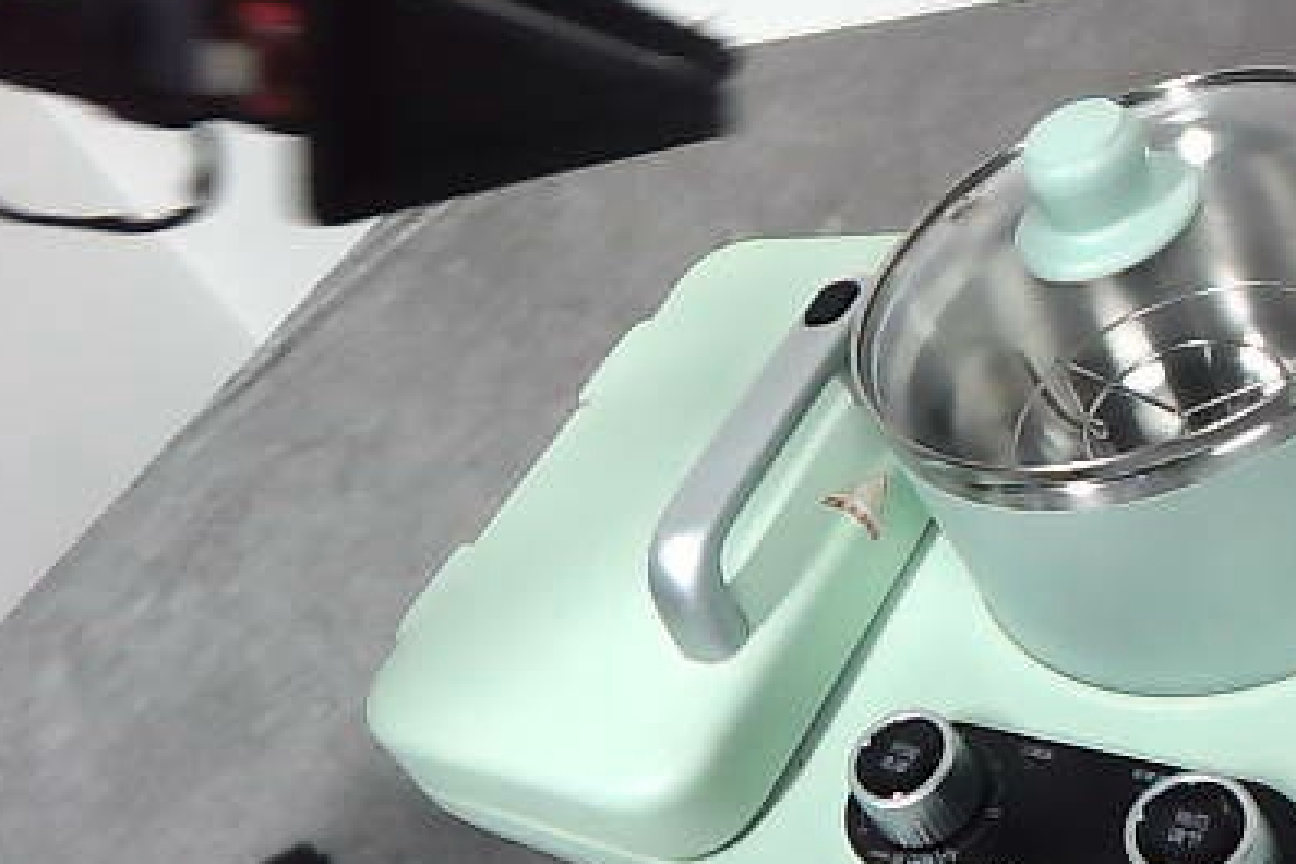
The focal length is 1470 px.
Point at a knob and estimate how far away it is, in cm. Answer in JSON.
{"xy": [914, 767], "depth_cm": 39.5}
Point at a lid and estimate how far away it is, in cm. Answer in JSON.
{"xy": [1071, 351], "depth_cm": 40.5}
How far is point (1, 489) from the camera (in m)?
1.467
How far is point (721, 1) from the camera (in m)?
0.967
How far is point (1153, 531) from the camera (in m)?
0.353
